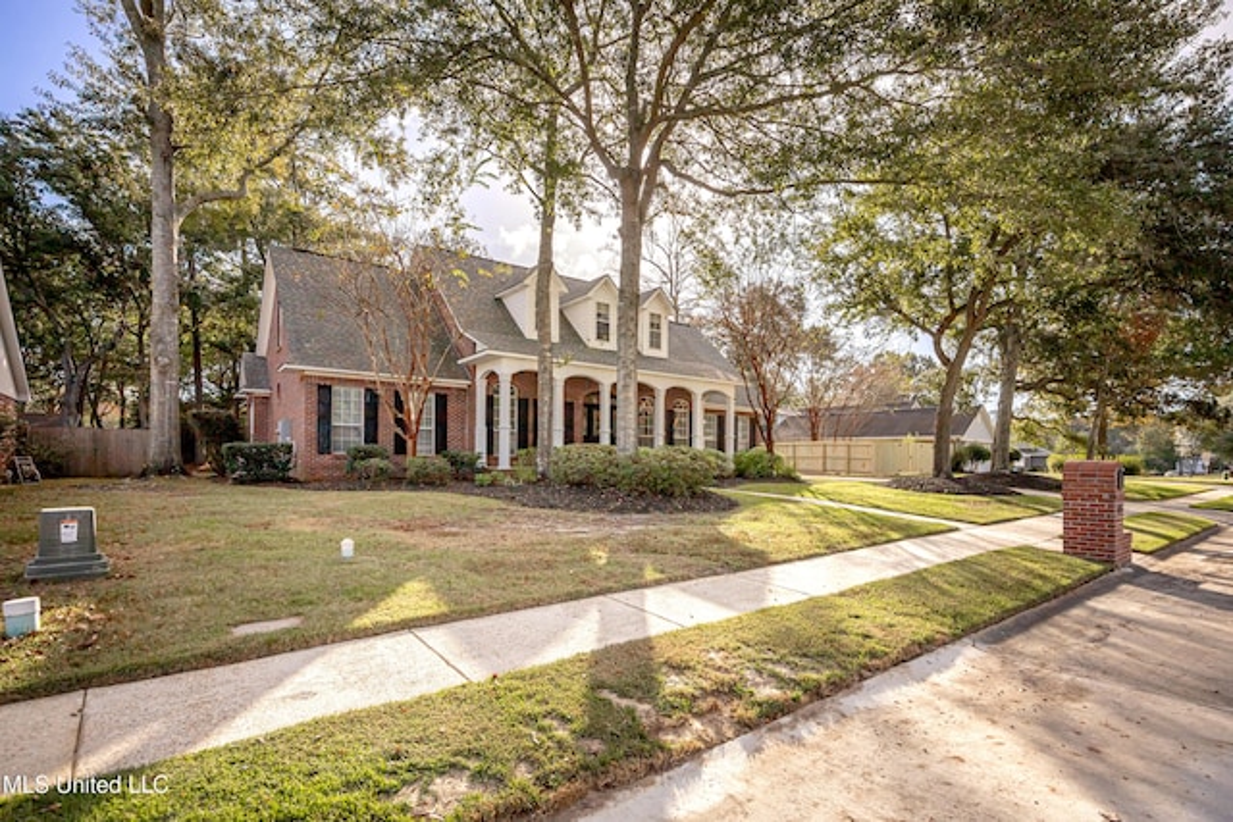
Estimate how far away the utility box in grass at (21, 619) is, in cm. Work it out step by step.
Endpoints: (21, 597), (21, 637)
True span: about 26.0 cm
Span in the image = 637 - 597 = 40 px
Focal length: about 560 px
Distance = focal length * true span / span in the image = 560 * 26.0 / 40 = 364.0 cm
